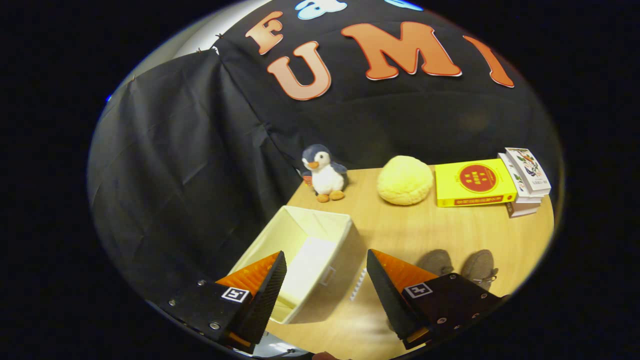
What's the actual width across the penguin plush located at x=330, y=179 (millimeters)? Answer in a sentence.
In reality, the penguin plush located at x=330, y=179 is 117 mm wide.
Compute the norm of the vector from the box located at x=314, y=234 to the penguin plush located at x=330, y=179. Report lengths in millimeters. Answer in a sentence.
The Euclidean distance from the box located at x=314, y=234 to the penguin plush located at x=330, y=179 measures 221 mm.
Find which of the penguin plush located at x=330, y=179 and the yellow bun-shaped cushion located at x=405, y=178 lies farther from the camera. Answer in a sentence.
Of the penguin plush located at x=330, y=179 and the yellow bun-shaped cushion located at x=405, y=178, the one with the larger depth is the penguin plush.
In this picture, how far from the camera is the box located at x=314, y=234 (millimeters)? Answer in a sentence.
Along the camera's viewing axis, the box located at x=314, y=234 is 428 mm out.
